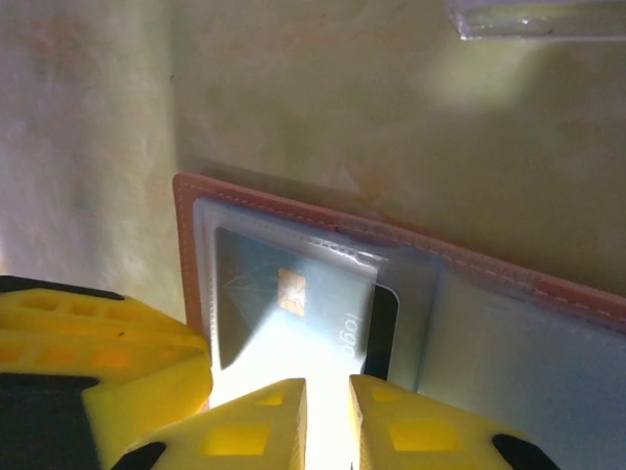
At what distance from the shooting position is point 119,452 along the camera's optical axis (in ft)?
0.317

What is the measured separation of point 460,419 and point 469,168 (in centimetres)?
4.5

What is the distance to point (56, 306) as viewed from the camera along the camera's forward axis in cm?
12.5

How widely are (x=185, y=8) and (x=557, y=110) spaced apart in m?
0.095

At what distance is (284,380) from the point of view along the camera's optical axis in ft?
0.285

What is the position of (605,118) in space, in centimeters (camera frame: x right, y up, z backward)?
(4.5, 1.8, -6.1)

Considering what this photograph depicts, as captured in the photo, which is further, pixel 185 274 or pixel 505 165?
pixel 185 274

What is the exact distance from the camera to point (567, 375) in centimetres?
7.2

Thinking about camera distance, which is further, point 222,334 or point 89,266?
point 89,266

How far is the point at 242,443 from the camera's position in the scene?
72 millimetres

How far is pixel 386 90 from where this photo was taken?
8.1 centimetres

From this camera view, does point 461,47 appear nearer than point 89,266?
Yes

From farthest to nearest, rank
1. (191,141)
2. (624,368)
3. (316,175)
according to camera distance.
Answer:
(191,141) → (316,175) → (624,368)

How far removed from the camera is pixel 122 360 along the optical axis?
0.352ft

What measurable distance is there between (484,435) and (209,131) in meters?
0.099

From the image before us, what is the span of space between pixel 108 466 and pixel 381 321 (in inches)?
2.86

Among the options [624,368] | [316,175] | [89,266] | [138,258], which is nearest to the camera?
[624,368]

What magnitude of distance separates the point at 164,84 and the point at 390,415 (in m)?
0.110

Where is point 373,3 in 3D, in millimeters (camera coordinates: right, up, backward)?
(12, 45, -78)

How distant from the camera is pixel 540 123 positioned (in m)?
0.067

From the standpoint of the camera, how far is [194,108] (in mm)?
118

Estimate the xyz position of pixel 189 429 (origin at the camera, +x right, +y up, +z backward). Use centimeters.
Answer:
(-2.1, -3.3, -6.8)

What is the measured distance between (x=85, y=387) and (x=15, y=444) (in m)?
0.016
